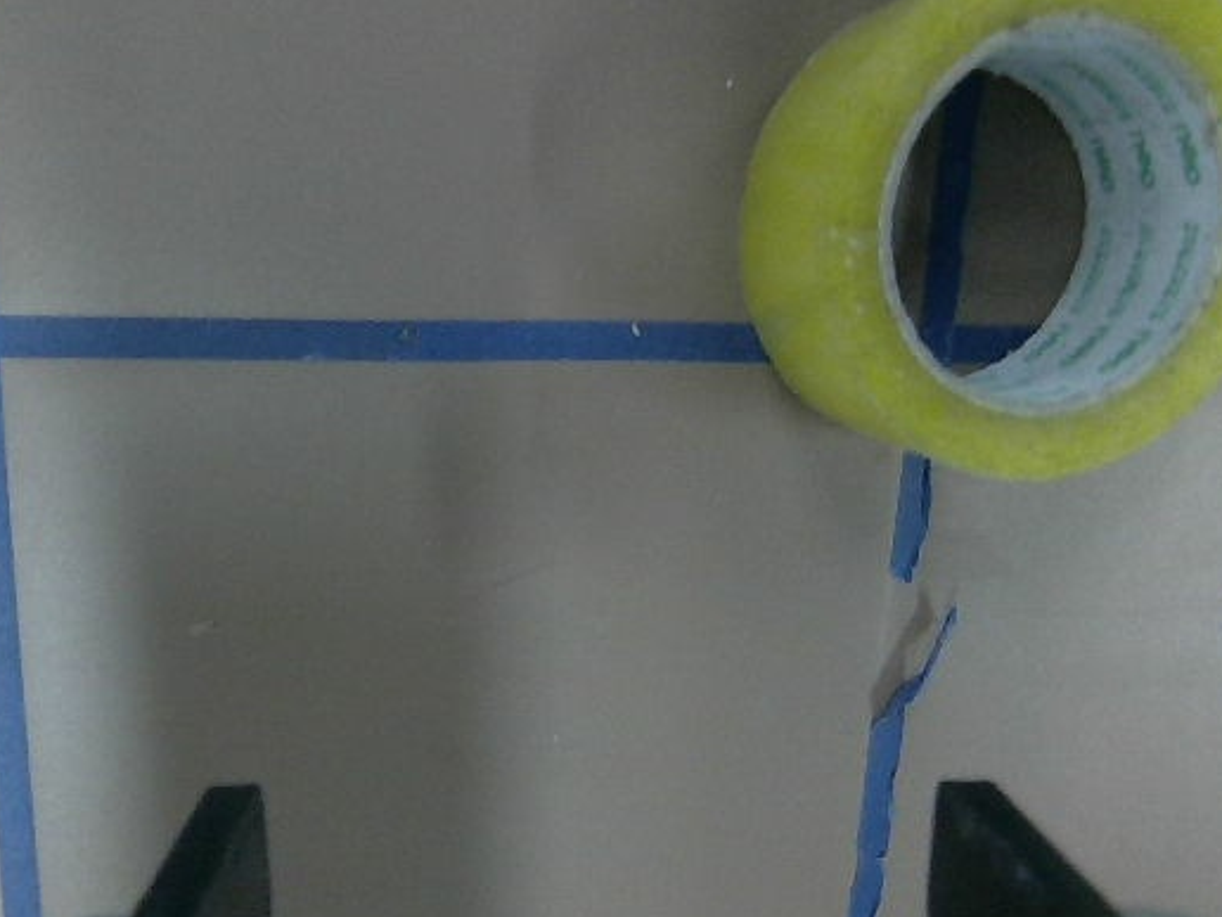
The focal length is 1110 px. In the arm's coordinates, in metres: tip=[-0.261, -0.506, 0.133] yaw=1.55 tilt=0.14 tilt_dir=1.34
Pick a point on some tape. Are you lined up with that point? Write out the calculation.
Tape: pixel (1142, 60)
Where the gripper would land: (499, 570)
Error right in the image ≈ 0.135 m
Error up in the image ≈ 0.118 m
Image right, in the arm's axes = (cos(yaw), sin(yaw)) = (cos(1.55), sin(1.55)) = (0.021, 1.000)
Image up, in the arm's axes = (-sin(yaw), cos(yaw)) = (-1.000, 0.021)
Move = error right * image right + error up * image up = 0.135 * (0.021, 1.000) + 0.118 * (-1.000, 0.021) = (-0.115, 0.137) m
Goal = tip + move = (-0.261, -0.506) + (-0.115, 0.137) = (-0.376, -0.369) m
Distance to move = sqrt((-0.115)^2 + 0.137^2) = 0.179 m
Lined up (within 0.02 m)? 0.179 >= 0.02, so no
